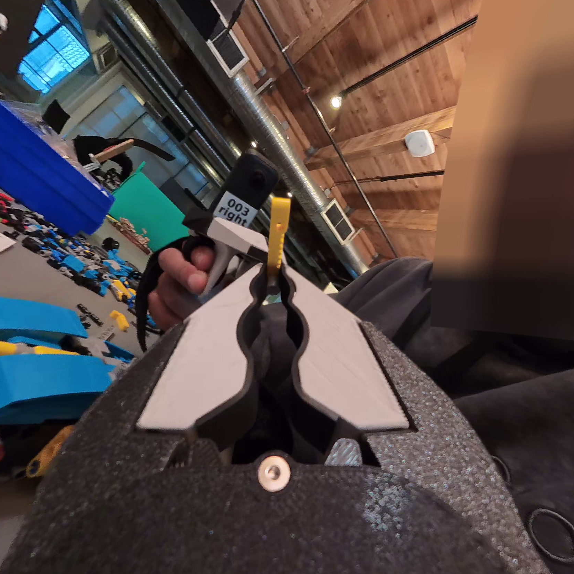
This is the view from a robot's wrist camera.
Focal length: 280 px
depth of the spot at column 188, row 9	0.75 m.
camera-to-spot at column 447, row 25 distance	2.26 m.
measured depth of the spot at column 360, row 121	3.56 m.
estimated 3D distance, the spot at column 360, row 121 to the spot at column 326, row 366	4.15 m.
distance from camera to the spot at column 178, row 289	0.24 m.
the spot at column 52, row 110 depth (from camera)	2.48 m.
